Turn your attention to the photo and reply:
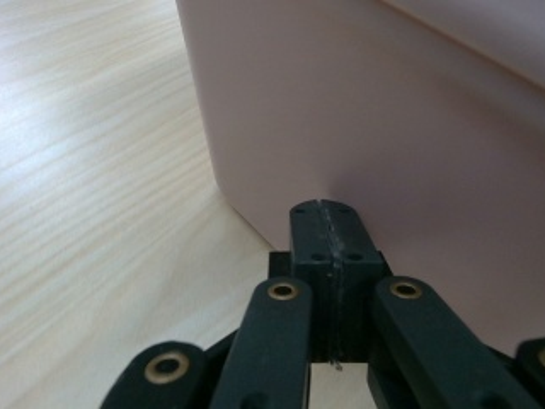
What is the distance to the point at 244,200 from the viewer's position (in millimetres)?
174

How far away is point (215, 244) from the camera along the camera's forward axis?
0.178 m

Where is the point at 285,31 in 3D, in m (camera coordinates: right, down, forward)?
(0.003, -0.038, 0.081)

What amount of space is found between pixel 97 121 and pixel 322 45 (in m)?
0.188

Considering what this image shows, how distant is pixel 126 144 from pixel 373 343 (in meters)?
0.184

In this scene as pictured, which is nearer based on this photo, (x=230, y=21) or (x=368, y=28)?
(x=368, y=28)

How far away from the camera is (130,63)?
0.257m

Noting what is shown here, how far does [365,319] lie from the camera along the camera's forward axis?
0.078 meters

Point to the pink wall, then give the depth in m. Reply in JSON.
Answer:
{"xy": [441, 145], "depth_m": 0.068}

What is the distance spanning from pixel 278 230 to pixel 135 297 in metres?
0.068

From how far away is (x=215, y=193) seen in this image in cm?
19.5

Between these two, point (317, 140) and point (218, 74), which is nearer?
point (317, 140)

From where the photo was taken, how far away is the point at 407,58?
0.063 metres

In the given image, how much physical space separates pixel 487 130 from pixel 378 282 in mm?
34

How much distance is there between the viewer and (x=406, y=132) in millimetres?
72

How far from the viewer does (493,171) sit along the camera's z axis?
6.3 centimetres

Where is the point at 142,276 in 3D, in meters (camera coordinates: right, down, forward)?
(-0.058, 0.032, 0.168)
